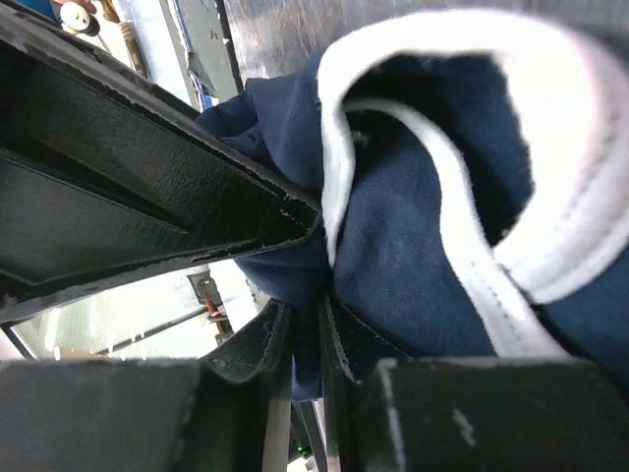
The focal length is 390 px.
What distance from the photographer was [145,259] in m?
0.10

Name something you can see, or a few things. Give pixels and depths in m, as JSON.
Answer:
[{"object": "underwear", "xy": [432, 246], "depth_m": 0.074}]

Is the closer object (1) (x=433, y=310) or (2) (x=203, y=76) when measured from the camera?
(1) (x=433, y=310)

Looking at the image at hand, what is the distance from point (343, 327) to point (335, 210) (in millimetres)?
30

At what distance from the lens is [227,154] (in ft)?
0.30

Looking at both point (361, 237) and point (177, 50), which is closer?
point (361, 237)

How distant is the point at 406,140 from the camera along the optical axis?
2.96 inches

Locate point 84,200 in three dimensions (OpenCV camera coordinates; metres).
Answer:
(-0.052, -0.008, 0.086)

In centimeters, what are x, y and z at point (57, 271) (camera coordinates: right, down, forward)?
(-6.2, 0.8, 9.2)

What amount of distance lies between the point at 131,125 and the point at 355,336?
2.75 inches

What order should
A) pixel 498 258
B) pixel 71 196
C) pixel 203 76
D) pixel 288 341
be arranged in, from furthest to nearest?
pixel 203 76 → pixel 288 341 → pixel 71 196 → pixel 498 258

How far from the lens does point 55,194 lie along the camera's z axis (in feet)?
0.28

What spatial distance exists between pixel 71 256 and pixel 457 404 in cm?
9.1

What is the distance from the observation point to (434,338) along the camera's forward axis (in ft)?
0.26

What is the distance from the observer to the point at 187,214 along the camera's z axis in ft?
0.31

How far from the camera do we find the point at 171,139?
87 millimetres

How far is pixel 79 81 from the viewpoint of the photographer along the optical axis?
0.08 meters
